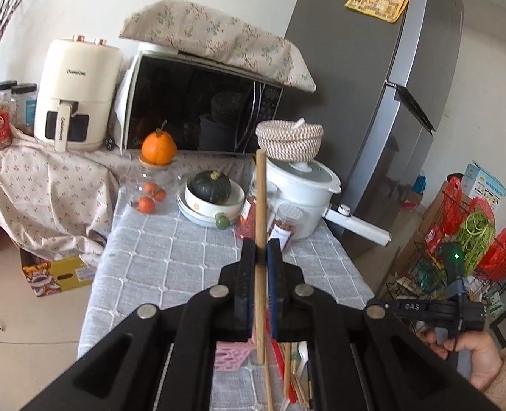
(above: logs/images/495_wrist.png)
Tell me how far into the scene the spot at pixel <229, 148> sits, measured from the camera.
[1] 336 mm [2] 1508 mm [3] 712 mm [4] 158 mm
3
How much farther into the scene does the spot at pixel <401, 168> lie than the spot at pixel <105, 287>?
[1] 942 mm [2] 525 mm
2
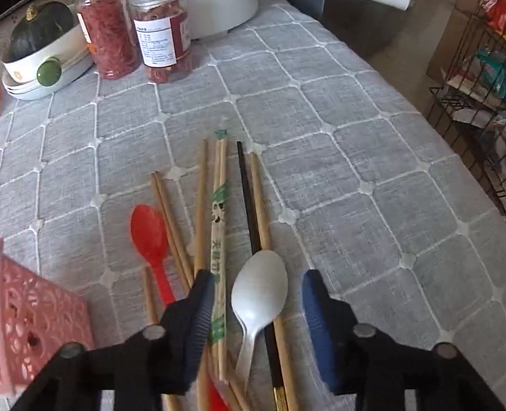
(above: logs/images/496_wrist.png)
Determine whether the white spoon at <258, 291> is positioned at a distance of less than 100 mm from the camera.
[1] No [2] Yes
1
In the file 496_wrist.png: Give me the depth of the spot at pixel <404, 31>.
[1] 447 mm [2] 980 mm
2
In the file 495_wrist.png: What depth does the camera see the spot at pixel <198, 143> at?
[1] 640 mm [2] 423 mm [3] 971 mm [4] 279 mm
1
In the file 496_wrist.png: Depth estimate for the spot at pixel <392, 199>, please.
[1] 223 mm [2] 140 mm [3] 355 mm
1
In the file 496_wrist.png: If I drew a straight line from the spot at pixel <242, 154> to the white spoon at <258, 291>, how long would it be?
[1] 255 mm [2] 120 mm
2
